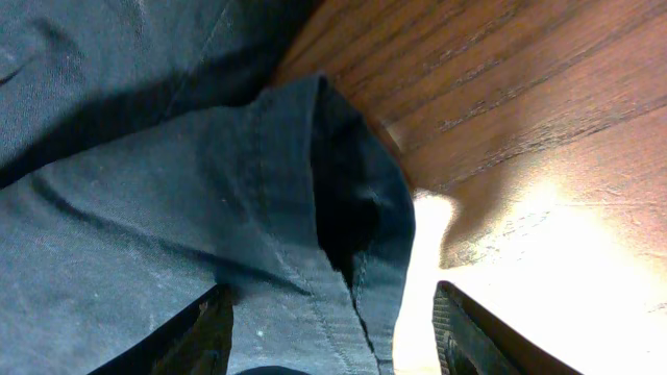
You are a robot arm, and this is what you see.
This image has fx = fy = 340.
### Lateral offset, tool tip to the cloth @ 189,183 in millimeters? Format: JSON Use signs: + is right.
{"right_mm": -41}

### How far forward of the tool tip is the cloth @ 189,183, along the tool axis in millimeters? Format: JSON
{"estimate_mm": 18}

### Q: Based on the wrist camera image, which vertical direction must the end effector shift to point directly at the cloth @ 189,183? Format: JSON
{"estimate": "up"}

